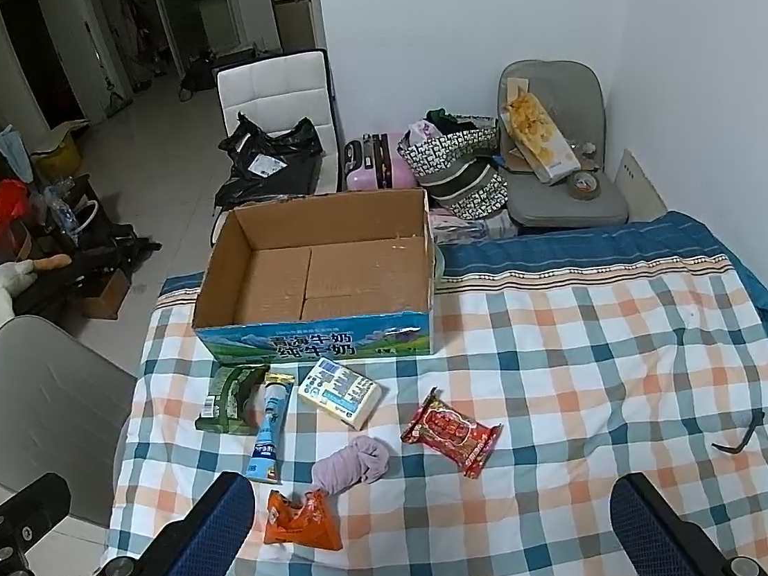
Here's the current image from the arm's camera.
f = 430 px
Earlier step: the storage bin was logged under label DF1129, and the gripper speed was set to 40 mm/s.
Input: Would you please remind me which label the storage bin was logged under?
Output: The storage bin was logged under label DF1129.
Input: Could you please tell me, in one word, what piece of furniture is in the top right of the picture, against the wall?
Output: Chair
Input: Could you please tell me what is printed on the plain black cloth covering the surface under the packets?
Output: The cloth is not plain black; it is mostly a white, orange and blue-green checked pattern.
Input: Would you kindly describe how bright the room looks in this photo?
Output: Moderately lit, slightly dim
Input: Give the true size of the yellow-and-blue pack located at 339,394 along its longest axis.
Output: 10.0 cm.
